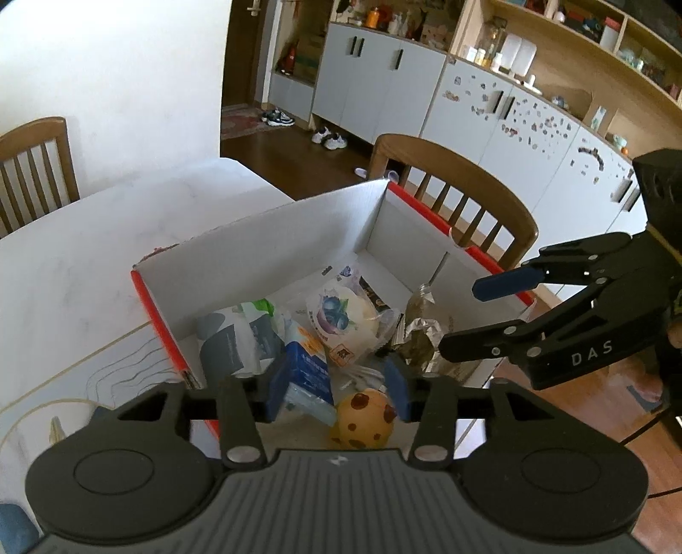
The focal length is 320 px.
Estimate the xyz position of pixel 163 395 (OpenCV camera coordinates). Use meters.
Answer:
(-0.052, 0.034, 0.080)

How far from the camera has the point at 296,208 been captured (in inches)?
9.93

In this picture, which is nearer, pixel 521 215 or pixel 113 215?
pixel 113 215

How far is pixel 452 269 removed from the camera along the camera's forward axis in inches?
11.17

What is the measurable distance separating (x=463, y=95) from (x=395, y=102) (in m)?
0.44

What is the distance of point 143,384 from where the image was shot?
22.8 centimetres

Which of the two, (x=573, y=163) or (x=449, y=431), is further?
(x=573, y=163)

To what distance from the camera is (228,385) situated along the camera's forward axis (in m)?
0.09

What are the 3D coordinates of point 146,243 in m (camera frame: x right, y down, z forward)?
(-0.226, -0.045, 0.325)

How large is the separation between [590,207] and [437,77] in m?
1.03

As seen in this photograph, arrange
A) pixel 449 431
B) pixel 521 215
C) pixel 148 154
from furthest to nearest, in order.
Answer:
pixel 148 154 > pixel 521 215 > pixel 449 431

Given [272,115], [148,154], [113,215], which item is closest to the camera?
[113,215]

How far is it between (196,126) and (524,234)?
1079 mm

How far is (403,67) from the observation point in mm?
1483

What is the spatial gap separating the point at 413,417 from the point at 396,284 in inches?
9.76

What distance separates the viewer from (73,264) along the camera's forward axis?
0.922 ft

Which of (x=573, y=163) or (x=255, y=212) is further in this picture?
(x=573, y=163)

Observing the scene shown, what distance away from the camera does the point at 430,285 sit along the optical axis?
31.0cm

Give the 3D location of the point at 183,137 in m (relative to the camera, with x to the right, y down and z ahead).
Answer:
(-0.551, -0.516, 0.954)

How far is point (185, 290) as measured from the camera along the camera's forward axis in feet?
0.72

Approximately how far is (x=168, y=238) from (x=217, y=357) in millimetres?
195

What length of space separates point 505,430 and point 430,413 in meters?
0.02

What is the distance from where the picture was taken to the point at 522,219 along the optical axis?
58.2 centimetres
